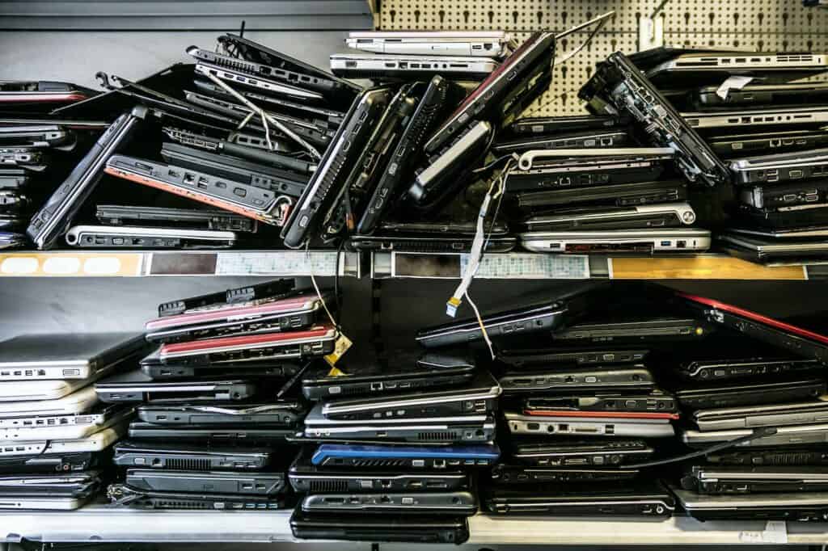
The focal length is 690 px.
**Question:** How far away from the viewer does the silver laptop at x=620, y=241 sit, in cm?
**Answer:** The estimated depth of the silver laptop at x=620, y=241 from the camera is 90.8 centimeters.

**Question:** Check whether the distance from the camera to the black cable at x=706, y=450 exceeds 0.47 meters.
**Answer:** Yes

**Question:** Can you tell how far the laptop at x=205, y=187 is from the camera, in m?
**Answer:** The estimated depth of the laptop at x=205, y=187 from the camera is 0.944 meters.

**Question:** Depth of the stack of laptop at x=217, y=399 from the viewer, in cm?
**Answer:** The z-distance from the camera to the stack of laptop at x=217, y=399 is 98.0 centimeters.

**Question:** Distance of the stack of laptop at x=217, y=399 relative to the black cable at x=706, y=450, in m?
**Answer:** Measured in 3D, the distance from the black cable at x=706, y=450 to the stack of laptop at x=217, y=399 is 0.688 meters.

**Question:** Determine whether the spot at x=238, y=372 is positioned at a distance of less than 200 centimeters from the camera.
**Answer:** Yes

